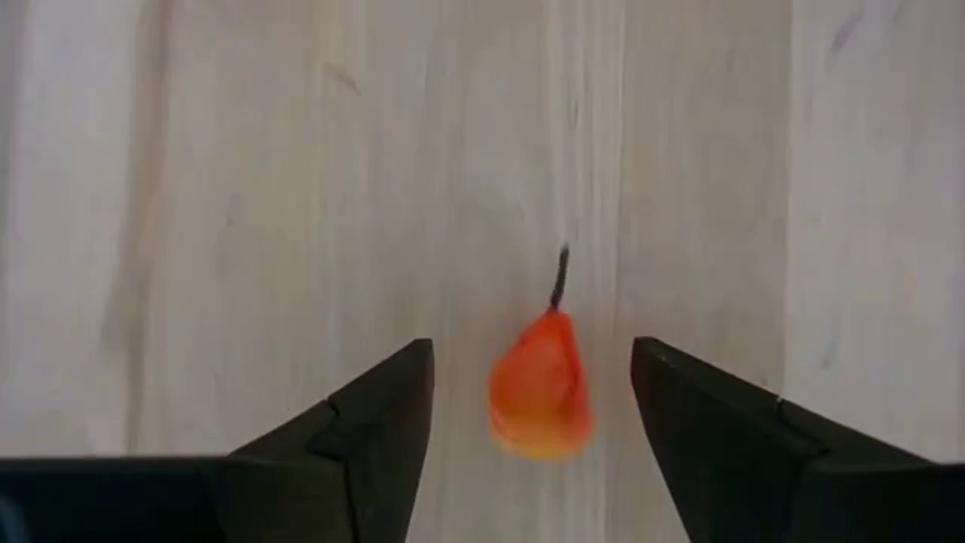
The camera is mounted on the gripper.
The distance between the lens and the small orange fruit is 0.118 meters.
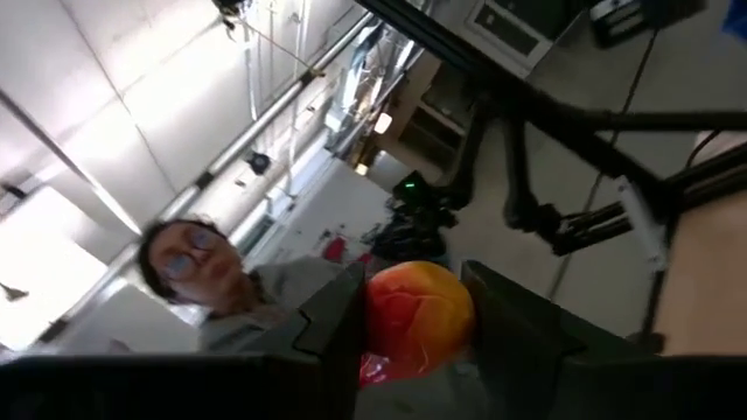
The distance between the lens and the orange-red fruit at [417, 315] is 0.083 meters.
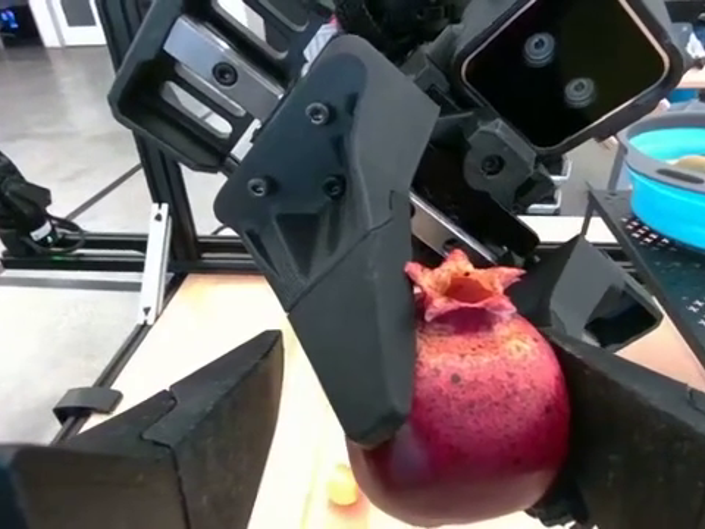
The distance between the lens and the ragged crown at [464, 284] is 0.086 meters.
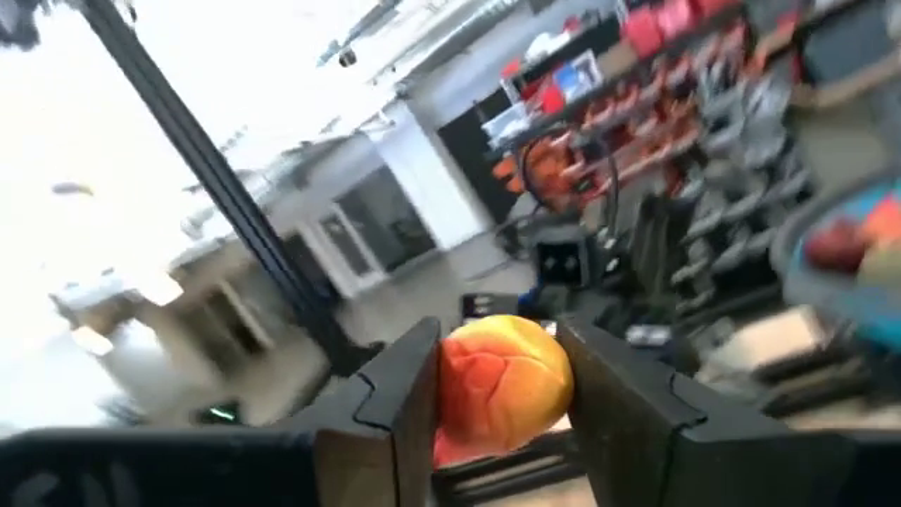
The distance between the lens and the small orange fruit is 0.086 meters.
